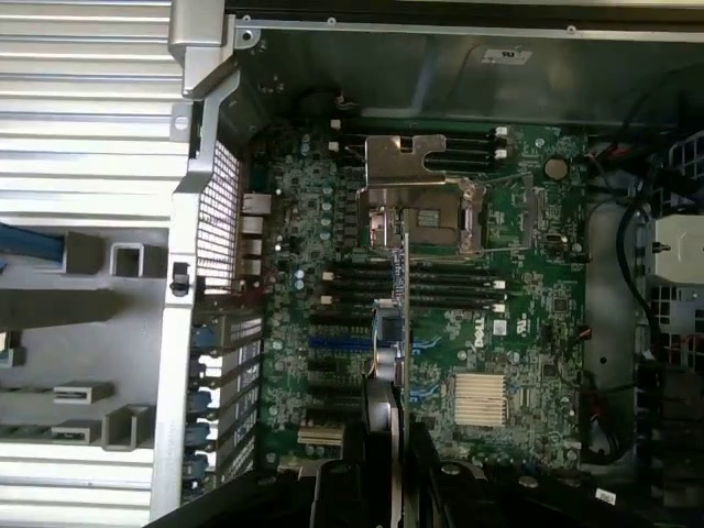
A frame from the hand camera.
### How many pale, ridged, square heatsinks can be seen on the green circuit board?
Just one

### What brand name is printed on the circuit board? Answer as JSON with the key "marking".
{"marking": "DELL"}

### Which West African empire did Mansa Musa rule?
The Mali Empire

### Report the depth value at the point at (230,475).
It's roughly 12.4 inches from the lens.

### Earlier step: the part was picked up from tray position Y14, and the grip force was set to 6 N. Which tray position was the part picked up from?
The part was picked up from tray position Y14.

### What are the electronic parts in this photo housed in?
They are inside an open metal computer case.

